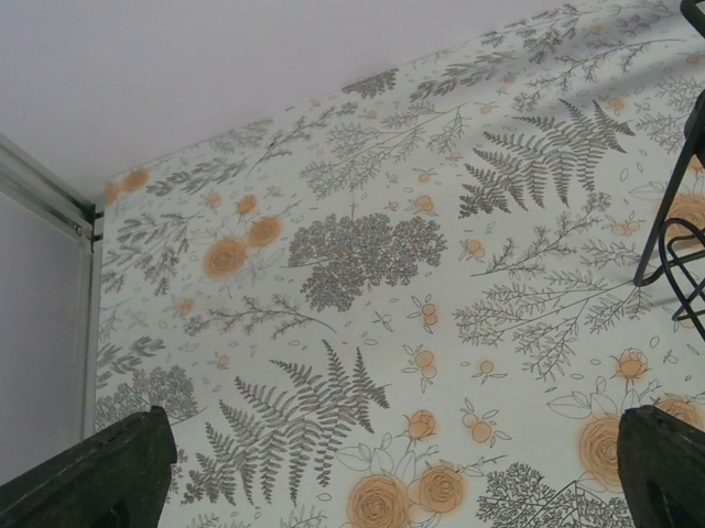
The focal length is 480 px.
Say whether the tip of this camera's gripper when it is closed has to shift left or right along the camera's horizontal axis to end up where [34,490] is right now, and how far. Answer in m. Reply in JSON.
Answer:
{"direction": "left", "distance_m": 0.050}

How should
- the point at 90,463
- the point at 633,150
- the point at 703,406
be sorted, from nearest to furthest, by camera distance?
1. the point at 90,463
2. the point at 703,406
3. the point at 633,150

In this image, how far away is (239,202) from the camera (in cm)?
44.7

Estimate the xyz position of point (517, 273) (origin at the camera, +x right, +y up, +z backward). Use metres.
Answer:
(0.120, -0.007, -0.339)

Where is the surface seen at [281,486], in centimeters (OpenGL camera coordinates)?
(-4.6, -14.7, -31.7)

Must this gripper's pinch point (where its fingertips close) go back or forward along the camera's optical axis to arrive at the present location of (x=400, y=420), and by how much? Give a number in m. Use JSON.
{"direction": "forward", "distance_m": 0.220}

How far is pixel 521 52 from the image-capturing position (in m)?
0.44

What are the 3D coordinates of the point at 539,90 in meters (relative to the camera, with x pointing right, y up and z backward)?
(0.166, 0.154, -0.412)

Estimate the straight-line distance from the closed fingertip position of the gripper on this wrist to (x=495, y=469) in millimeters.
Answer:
226

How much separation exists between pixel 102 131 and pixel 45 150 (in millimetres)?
57

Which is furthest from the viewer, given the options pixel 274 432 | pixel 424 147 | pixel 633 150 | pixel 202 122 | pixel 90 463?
pixel 202 122

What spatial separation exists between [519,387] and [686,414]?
97mm

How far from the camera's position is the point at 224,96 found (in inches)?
18.26

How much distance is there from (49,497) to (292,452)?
0.911 feet

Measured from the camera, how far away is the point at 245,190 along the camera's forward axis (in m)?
0.45

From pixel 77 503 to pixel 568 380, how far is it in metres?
0.29

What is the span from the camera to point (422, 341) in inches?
13.23

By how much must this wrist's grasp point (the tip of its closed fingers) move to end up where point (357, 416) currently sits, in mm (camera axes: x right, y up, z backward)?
(-4, -69, -230)

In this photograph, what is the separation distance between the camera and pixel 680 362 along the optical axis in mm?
282

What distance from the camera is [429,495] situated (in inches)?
11.39

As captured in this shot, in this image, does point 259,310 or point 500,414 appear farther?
point 259,310

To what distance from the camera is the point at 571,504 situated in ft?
0.87

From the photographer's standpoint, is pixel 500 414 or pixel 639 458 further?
pixel 500 414

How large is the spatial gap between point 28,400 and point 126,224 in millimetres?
172

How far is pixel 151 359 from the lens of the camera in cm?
39.3

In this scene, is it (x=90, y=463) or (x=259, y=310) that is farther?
(x=259, y=310)

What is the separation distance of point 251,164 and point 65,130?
172 millimetres
